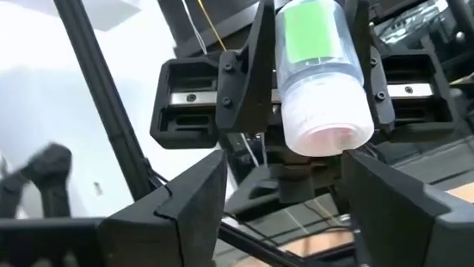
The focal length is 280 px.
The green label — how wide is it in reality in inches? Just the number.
0.9

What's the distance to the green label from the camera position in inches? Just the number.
5.2

